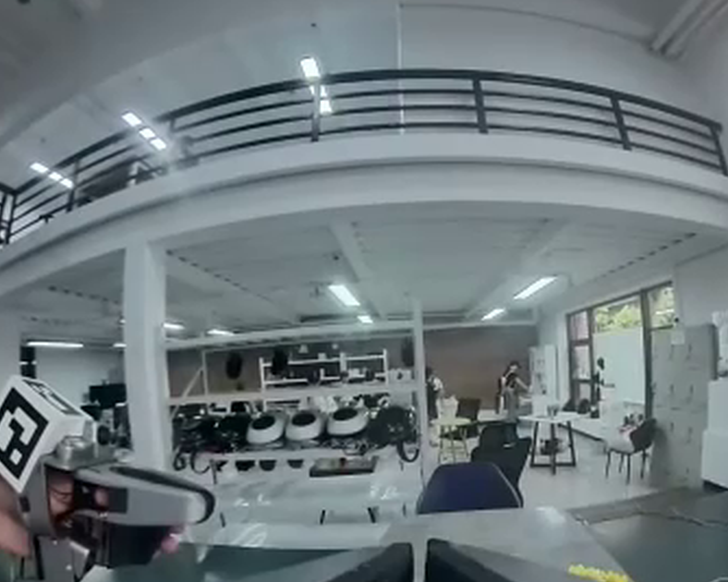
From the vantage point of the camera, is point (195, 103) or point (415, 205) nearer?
point (415, 205)

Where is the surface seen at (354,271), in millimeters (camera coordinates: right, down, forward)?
(-120, -237, 4011)

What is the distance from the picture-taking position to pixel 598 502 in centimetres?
233.4

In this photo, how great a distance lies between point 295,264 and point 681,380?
4.698 metres

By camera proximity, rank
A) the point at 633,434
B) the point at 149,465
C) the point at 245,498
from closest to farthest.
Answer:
the point at 149,465 < the point at 245,498 < the point at 633,434

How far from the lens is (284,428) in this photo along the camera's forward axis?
217.7 centimetres

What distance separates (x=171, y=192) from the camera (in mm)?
2316

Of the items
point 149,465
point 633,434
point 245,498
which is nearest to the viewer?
point 149,465

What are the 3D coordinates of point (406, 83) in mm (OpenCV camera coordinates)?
(303, -1796, 2709)

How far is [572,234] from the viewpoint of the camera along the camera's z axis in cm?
323.9

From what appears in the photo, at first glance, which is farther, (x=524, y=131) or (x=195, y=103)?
(x=195, y=103)

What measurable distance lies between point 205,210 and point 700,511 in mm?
4644

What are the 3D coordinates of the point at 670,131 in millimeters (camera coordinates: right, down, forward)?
(2923, -1840, 2416)

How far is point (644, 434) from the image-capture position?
2.747m

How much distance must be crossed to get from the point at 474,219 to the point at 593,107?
5.204 ft

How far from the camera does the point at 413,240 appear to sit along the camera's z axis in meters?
3.524

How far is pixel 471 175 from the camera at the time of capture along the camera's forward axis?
7.284 ft

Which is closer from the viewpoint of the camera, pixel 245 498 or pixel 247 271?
pixel 245 498

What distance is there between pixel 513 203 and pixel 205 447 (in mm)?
2765

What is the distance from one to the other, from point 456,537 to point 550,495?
3013 mm

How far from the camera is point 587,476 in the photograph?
3049 mm

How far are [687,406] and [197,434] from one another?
4.714m

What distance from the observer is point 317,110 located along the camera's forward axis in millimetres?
2691
